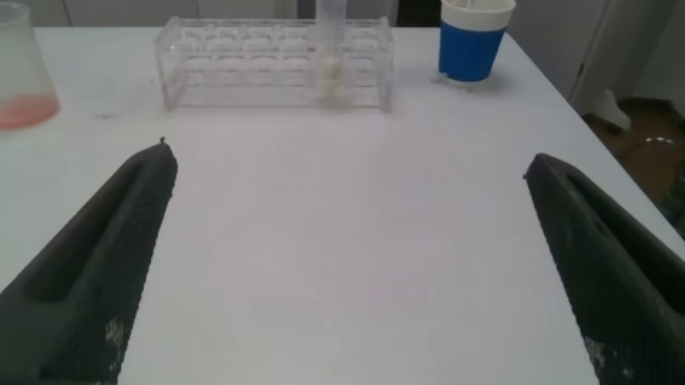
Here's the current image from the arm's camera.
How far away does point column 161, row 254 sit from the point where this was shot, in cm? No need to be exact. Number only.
32

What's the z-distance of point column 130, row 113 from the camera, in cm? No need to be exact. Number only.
47

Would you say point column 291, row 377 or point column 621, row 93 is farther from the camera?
point column 621, row 93

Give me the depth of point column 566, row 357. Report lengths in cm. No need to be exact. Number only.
28

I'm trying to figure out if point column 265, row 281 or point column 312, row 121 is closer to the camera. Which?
point column 265, row 281

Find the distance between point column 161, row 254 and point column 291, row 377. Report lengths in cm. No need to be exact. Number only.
13

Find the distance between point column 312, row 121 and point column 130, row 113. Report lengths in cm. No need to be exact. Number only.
19

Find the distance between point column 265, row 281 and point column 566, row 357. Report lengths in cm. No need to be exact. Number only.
19

